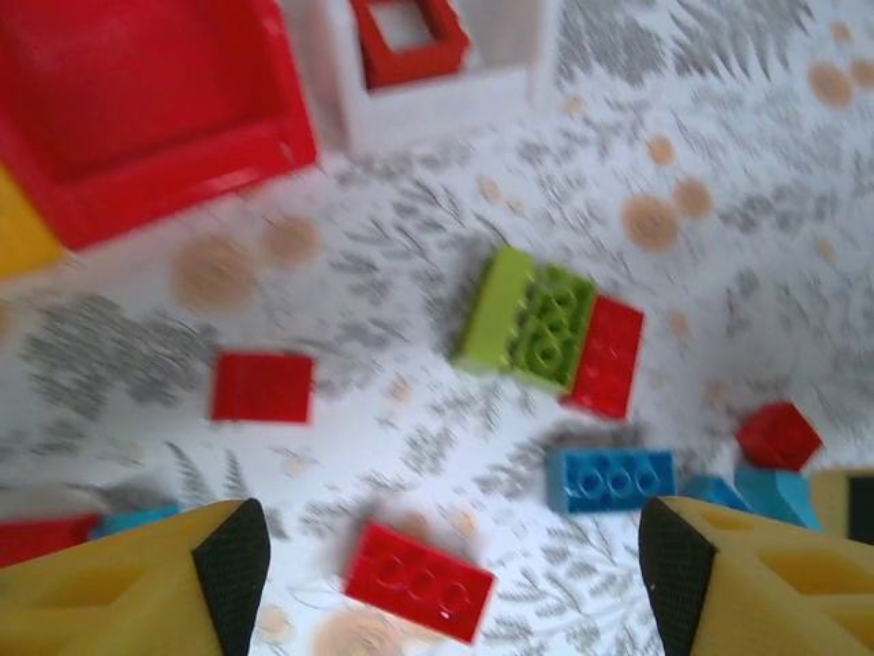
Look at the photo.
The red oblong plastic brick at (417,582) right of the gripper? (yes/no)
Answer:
No
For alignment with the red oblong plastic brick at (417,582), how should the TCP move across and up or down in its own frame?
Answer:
Go 0.5 inches to the left and 5.3 inches down.
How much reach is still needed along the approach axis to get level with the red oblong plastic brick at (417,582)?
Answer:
Close to 3.7 inches.
